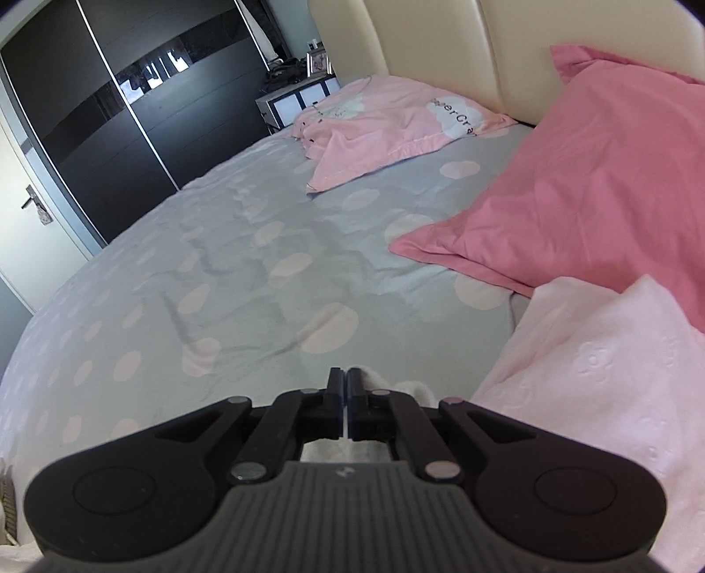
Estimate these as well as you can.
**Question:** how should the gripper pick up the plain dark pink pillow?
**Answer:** pinch a loose corner and lift gently

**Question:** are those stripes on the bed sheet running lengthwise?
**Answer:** no stripes, it has round spots

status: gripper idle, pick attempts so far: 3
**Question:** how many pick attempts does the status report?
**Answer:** 3 attempts

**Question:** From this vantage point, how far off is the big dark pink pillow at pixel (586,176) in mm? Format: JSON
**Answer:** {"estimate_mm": 239}

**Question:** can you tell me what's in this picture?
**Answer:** a gripper is over a bed with a spotted grey sheet and pink pillows, with a dark sliding wardrobe and a white door in the background.

